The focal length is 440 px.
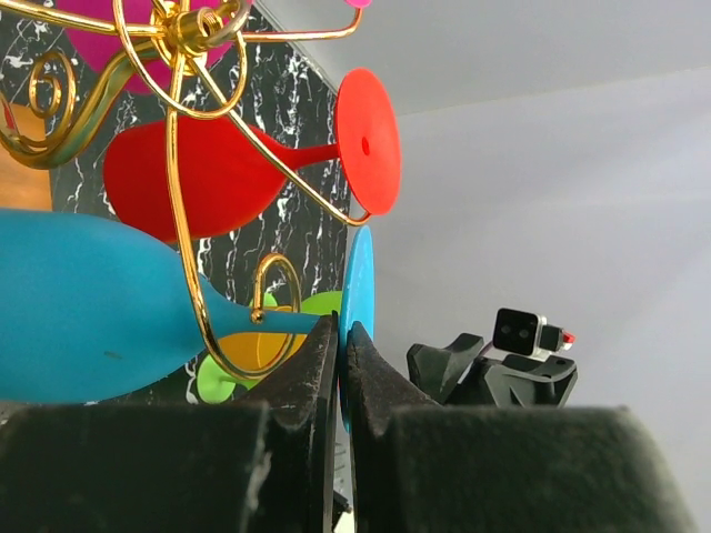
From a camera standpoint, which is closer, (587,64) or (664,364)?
(664,364)

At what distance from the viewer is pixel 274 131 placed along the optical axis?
71.4 cm

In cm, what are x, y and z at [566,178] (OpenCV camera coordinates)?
(40.2, -16.8, 79.4)

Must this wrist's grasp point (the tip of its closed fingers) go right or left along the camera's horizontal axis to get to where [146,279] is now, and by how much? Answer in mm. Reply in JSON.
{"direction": "left", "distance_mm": 70}

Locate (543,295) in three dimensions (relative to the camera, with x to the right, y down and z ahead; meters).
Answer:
(0.348, 0.047, 0.768)

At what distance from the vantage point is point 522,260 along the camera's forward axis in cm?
79.9

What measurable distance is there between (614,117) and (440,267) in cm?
41.3

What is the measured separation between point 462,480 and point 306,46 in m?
0.888

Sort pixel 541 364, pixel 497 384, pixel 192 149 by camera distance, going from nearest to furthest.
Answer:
pixel 192 149
pixel 497 384
pixel 541 364

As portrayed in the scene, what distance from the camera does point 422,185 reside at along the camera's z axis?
935 millimetres

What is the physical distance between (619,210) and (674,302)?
17.2 cm

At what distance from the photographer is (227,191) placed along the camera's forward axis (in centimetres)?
25.7

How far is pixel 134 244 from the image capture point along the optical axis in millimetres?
163

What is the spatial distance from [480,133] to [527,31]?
21.7 cm

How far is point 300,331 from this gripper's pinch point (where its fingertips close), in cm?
2.0

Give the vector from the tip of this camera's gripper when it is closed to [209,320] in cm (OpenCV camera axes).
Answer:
(-4.5, -0.2, -0.2)

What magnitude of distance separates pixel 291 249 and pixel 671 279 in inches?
24.15

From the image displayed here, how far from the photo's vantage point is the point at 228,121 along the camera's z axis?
264 mm

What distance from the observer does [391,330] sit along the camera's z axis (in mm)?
901

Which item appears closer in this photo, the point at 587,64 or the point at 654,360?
the point at 654,360

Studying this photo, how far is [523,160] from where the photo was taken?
0.843 metres

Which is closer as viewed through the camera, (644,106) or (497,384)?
(497,384)

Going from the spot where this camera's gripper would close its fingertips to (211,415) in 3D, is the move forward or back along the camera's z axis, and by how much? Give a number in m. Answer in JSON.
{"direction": "back", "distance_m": 0.116}

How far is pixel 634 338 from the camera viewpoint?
0.686 m

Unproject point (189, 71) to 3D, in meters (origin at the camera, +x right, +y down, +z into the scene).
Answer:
(-0.058, -0.073, 0.160)

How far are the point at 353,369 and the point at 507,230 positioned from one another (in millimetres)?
795

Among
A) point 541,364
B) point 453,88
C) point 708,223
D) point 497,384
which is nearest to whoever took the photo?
point 497,384
